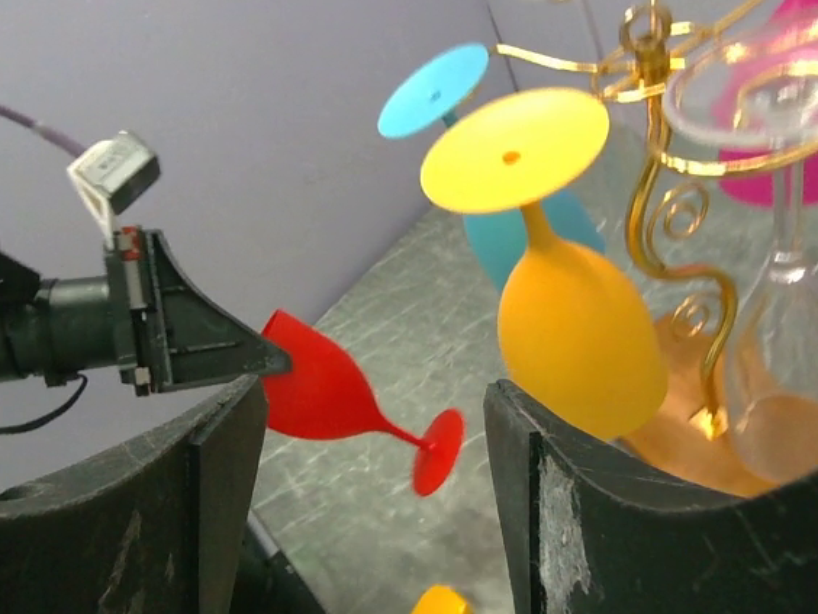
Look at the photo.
The straight-line distance between the gripper tips and the yellow goblet at 577,336 is 144 mm.
